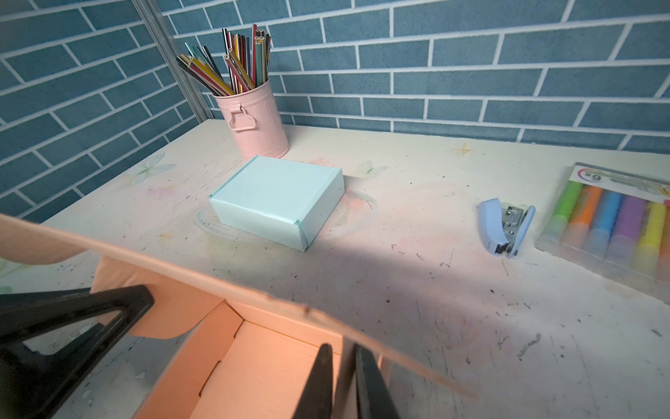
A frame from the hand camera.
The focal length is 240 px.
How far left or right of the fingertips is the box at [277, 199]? left by 7 centimeters
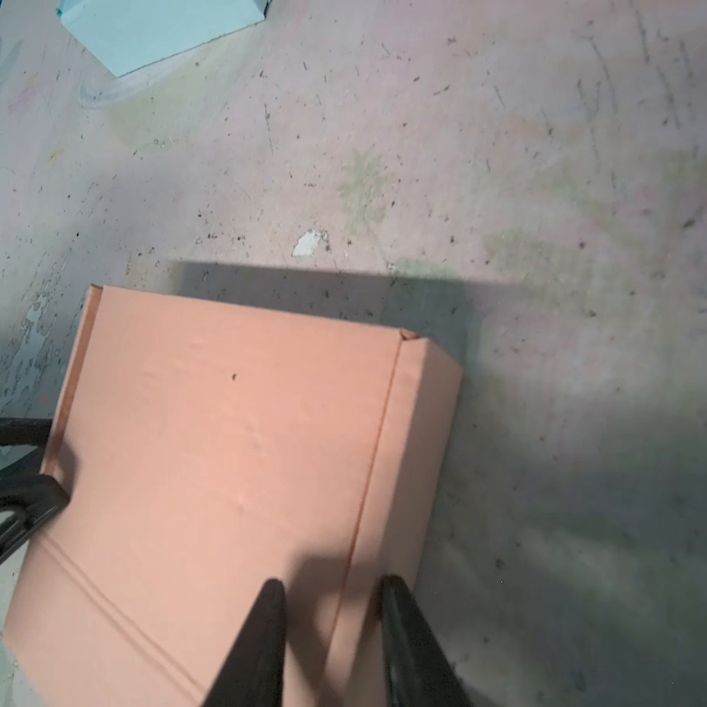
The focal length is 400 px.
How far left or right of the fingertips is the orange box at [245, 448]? left by 2 centimeters
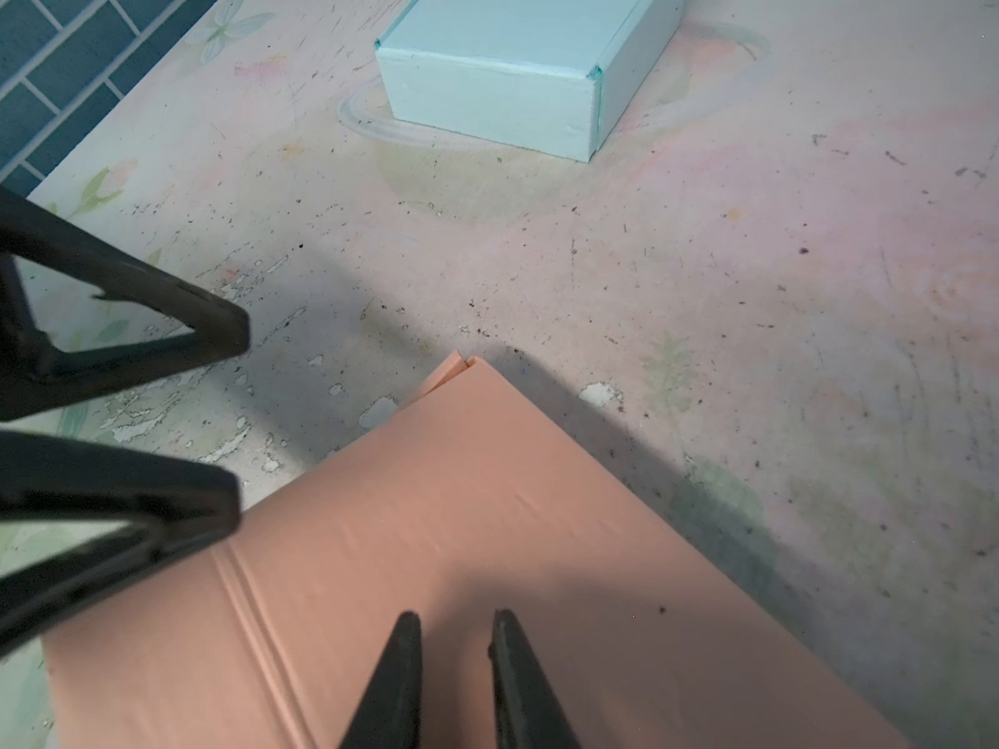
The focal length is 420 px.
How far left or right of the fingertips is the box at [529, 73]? right by 4 centimeters
